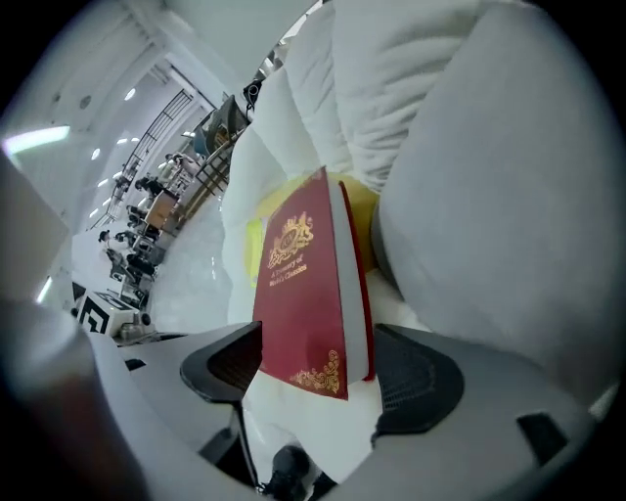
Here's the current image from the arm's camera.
Not the pixel distance, the real one: how far is the book at (304, 283) from the point at (323, 370) in centimeters? Answer in JSON. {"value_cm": 7.0}
Give the 3D distance separating the point at (432, 148) and the point at (184, 250). Give it in centimeters. Answer in JSON. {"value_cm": 241.1}
